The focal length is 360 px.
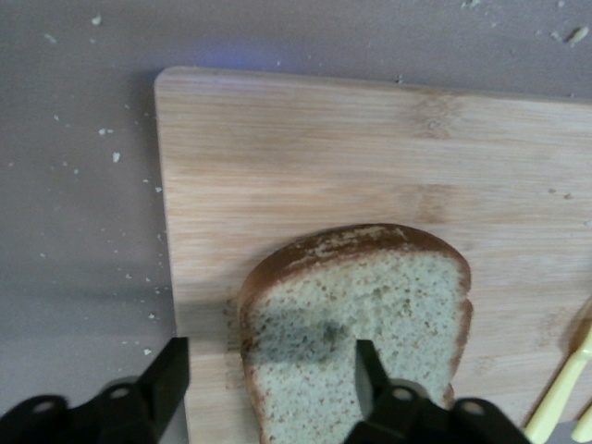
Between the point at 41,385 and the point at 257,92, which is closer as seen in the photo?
the point at 257,92

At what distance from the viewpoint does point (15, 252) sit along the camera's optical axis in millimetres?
144

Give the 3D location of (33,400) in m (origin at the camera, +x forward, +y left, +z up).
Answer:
(0.105, 0.079, -0.053)

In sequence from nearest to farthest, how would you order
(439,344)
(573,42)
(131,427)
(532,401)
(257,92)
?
1. (131,427)
2. (257,92)
3. (573,42)
4. (439,344)
5. (532,401)

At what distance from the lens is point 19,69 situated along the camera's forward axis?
0.374 feet

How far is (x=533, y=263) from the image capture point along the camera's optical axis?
0.594ft

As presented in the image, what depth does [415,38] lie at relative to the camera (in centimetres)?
13.1

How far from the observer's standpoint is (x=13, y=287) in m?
0.151

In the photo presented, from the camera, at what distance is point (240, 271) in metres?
0.152

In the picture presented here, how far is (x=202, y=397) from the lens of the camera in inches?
7.41

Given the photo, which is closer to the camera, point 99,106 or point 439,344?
point 99,106

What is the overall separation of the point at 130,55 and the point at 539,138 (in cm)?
15.9

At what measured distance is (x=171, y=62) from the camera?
12.1 cm

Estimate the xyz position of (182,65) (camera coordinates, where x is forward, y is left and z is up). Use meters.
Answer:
(0.121, 0.040, 0.054)

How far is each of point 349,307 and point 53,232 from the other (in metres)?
0.125

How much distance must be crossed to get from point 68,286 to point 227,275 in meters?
0.071

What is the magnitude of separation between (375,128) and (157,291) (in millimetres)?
120

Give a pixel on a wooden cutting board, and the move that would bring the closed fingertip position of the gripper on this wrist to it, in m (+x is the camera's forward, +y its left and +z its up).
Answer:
(325, 149), offset (-0.032, -0.021, 0.087)
